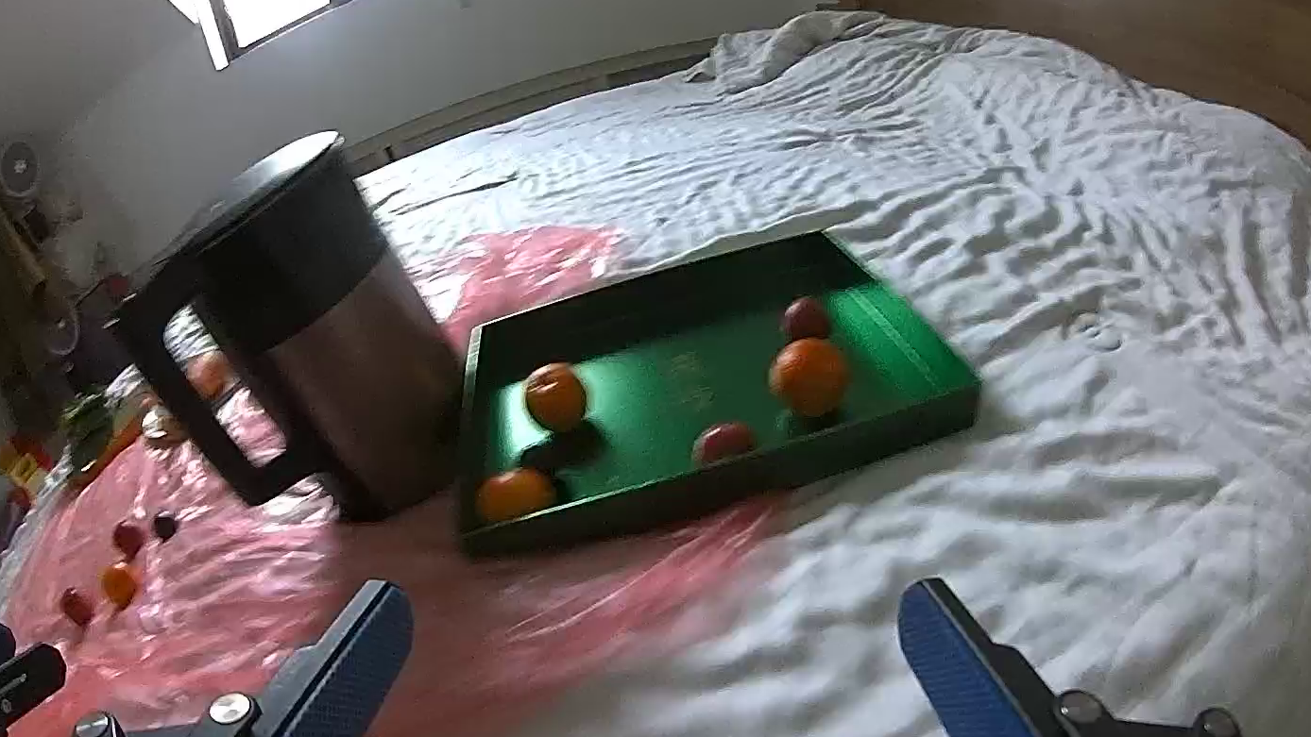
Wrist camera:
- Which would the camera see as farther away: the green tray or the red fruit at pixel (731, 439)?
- The green tray
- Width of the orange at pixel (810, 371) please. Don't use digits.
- Five centimetres
